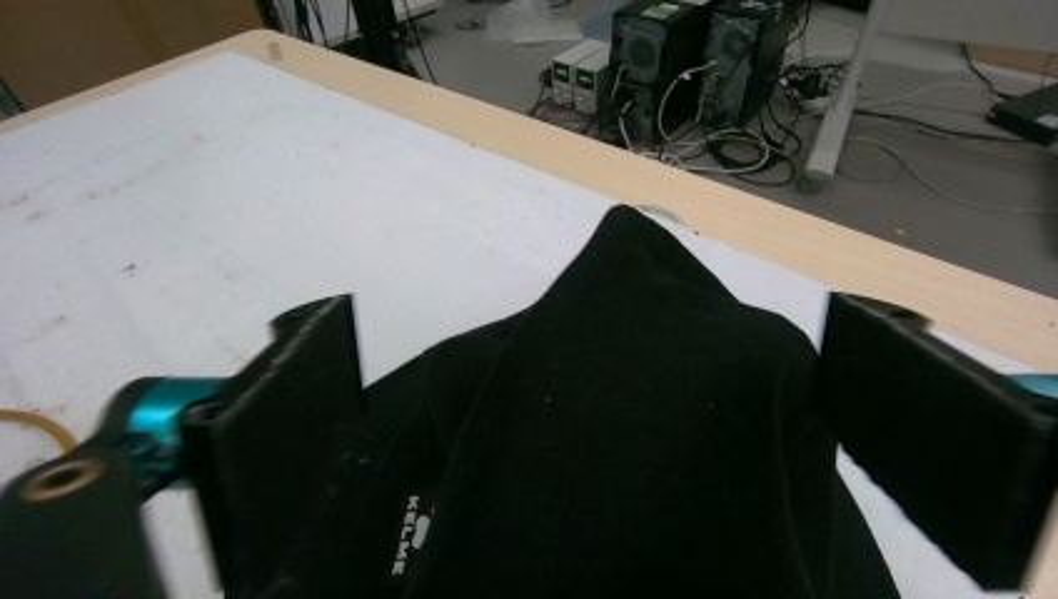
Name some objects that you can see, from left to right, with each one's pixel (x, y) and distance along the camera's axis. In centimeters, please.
white power supply box: [590, 73], 171.7 cm
black computer tower: [652, 41], 145.7 cm
black computer tower: [747, 38], 150.0 cm

